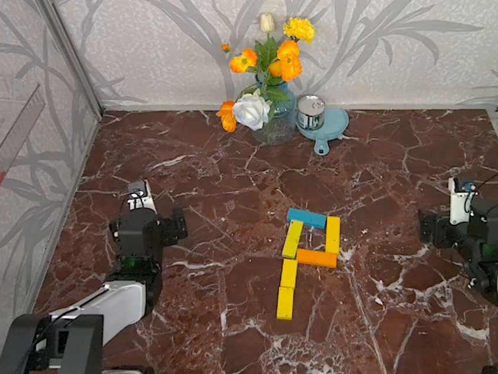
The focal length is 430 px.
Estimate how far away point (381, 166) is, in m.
1.111
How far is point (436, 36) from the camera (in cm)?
110.2
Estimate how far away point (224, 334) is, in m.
0.842
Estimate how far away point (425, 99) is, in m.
1.272
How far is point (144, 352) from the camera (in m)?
0.823
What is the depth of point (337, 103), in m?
1.256
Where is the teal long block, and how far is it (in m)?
(312, 219), 0.993 m
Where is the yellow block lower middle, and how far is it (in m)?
(290, 265), 0.921 m
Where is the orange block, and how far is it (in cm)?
(305, 256), 93.8 cm
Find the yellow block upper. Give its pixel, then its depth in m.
(292, 240), 0.959 m
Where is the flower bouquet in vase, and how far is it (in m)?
(267, 107), 0.849 m
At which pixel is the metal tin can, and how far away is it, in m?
(312, 107), 1.162 m
